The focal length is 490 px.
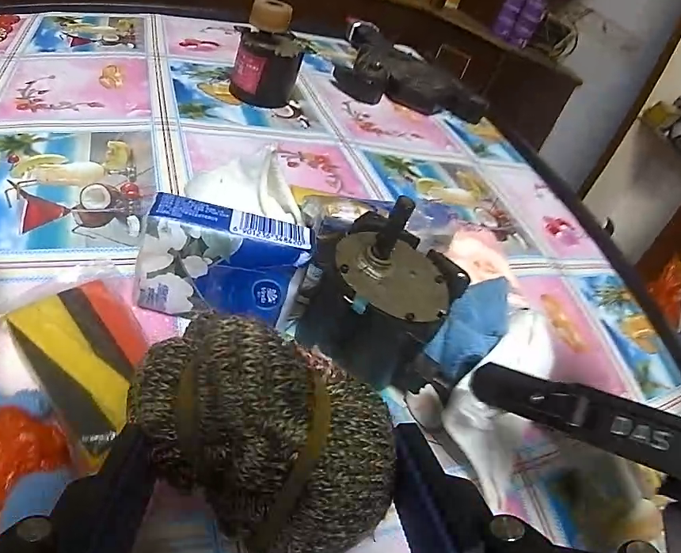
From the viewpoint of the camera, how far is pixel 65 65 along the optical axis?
37.5 cm

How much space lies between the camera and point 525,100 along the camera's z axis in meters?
1.538

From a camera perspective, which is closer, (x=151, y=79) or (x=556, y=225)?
(x=151, y=79)

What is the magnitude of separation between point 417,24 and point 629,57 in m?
0.767

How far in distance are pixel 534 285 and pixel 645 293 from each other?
0.179m

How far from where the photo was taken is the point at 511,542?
6.8 centimetres

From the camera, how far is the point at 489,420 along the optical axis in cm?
22.6

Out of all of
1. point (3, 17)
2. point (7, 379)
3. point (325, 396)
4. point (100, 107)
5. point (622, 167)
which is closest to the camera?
point (325, 396)

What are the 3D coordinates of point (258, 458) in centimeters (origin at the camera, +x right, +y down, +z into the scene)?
(-1.6, 3.7, 9.4)

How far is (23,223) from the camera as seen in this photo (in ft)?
0.761

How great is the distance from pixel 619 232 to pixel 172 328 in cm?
154.4

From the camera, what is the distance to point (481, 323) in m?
0.239

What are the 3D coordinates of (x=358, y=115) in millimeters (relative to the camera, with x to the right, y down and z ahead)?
(21, -160, 470)

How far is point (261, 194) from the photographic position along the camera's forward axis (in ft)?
0.797

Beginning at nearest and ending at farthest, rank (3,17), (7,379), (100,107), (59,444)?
(59,444) → (7,379) → (100,107) → (3,17)

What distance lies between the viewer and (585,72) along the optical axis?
1.532m

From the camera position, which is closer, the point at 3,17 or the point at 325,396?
the point at 325,396

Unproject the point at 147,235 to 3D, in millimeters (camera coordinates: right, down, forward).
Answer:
(-82, -18, 197)

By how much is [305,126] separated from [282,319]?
0.772ft

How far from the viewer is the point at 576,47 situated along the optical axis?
5.030 feet

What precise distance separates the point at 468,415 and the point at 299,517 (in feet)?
0.489

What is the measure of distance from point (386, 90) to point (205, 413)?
487mm

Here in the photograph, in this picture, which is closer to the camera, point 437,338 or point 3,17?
point 437,338
